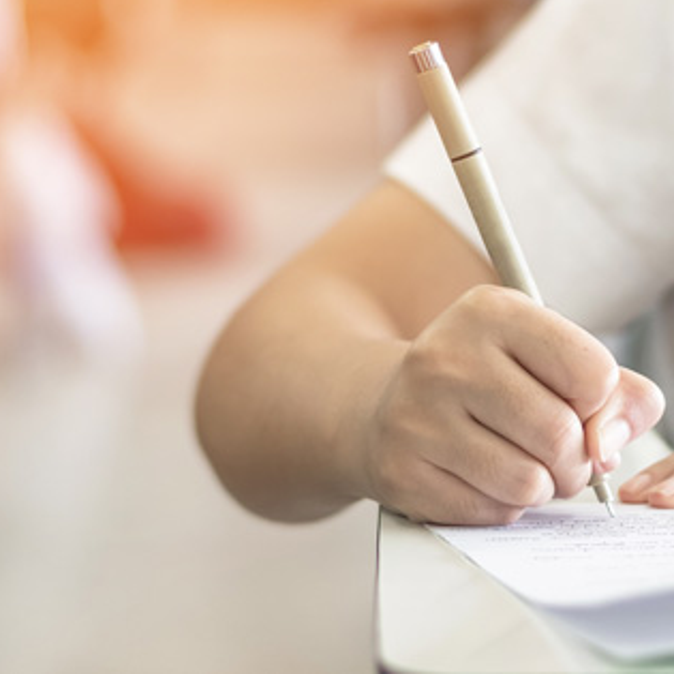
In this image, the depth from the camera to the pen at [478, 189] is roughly 0.65 meters.
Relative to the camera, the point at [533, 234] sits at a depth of 0.89 meters.
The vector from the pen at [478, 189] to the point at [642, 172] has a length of 0.24 meters.
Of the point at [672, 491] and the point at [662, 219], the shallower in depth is the point at [672, 491].
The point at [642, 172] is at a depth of 0.89 meters.
